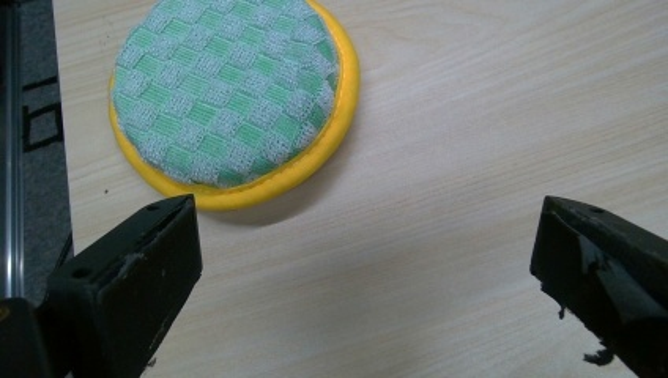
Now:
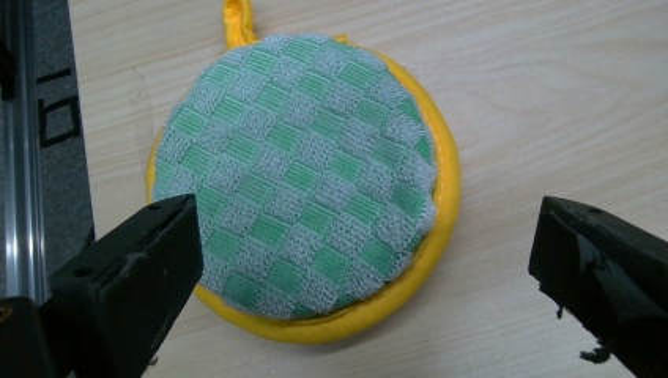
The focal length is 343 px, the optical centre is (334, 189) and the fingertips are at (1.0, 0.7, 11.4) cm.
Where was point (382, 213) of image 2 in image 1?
[290, 96]
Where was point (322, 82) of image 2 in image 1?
[249, 7]
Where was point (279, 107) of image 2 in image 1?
[215, 26]
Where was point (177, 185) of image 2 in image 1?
[131, 83]
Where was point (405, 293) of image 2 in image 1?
[312, 163]
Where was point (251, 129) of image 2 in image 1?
[192, 42]
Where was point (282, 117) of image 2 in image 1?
[217, 32]
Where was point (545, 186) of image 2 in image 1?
[436, 95]
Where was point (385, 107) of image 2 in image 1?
[295, 21]
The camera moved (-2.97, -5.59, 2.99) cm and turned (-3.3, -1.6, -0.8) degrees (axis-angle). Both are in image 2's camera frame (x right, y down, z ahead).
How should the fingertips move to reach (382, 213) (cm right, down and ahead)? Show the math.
Same point in image 1: (290, 96)
Lens distortion: small
Corrected for the turn = (290, 96) rotated by (3.3, 1.6, 0.8) degrees = (300, 74)
Shift in y = 74 - 213 = -139 px
Pixels from centre = 74 - 189 = -115 px
Depth = (focal length * move down - pixels from centre * move ahead) / shift = (343 * (-5.59) - (-115) * 2.99) / (-139) = (-1917.37 - (-343.85)) / (-139) = -1573.52 / (-139) = 11.3 cm
Right of the camera = (x - centre x) * depth / focal length = (382 - 334) * 11.3 / 343 = 1.6 cm
Down from the camera = (y - centre y) * depth / focal length = (213 - 189) * 11.3 / 343 = 0.8 cm
From the fingertips = (right, down, depth) - fingertips = (1.6, 0.8, 11.3) - (1.0, 0.7, 11.4) = (0.6, 0.1, -0.1) cm
Between the fingers? yes
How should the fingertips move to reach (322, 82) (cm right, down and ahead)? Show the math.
Same point in image 1: (249, 7)
Lens distortion: small
Corrected for the turn = (249, 7) rotated by (3.3, 1.6, 0.8) degrees = (259, -19)
Shift in y = -19 - 82 = -101 px
Pixels from centre = -19 - 189 = -208 px
Depth = (focal length * move down - pixels from centre * move ahead) / shift = (343 * (-5.59) - (-208) * 2.99) / (-101) = (-1917.37 - (-621.92)) / (-101) = -1295.45 / (-101) = 12.8 cm
Right of the camera = (x - centre x) * depth / focal length = (322 - 334) * 12.8 / 343 = -0.4 cm
Down from the camera = (y - centre y) * depth / focal length = (82 - 189) * 12.8 / 343 = -4.0 cm
From the fingertips = (right, down, depth) - fingertips = (-0.4, -4.0, 12.8) - (1.0, 0.7, 11.4) = (-1.4, -4.7, 1.4) cm
Between the fingers? no
